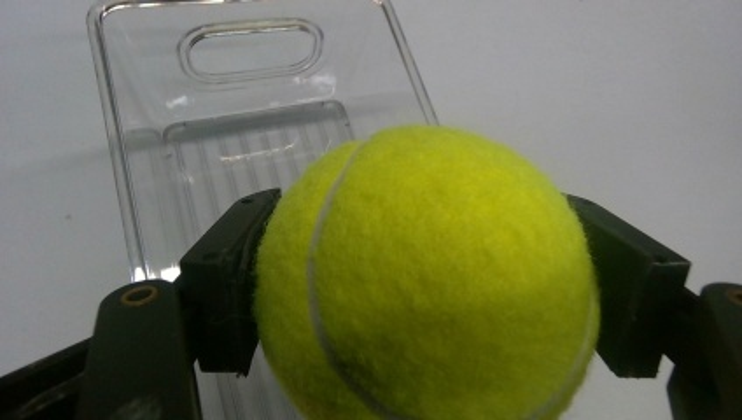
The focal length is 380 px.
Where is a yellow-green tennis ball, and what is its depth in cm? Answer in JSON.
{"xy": [426, 293], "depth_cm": 6.0}
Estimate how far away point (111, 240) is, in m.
0.166
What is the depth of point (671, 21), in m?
0.311
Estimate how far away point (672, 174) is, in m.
0.259
